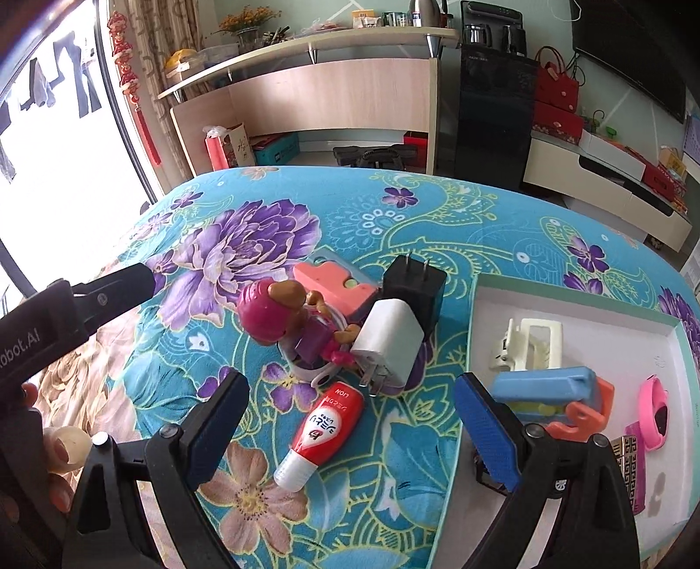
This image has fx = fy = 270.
Along the camera's viewing axis, the wooden counter @ (x=332, y=92) is 42.0 inches out.
Along the camera's viewing axis, the black plug adapter @ (x=415, y=284) is 6.6 inches out.
Along the camera's viewing axis, the white plug adapter @ (x=389, y=342) is 6.0 inches out.
Along the camera's viewing axis, the blue-and-orange stapler @ (x=551, y=394) is 3.8 inches out.
Along the camera's viewing axis, the surface at (x=570, y=217) is 10.2 inches out.
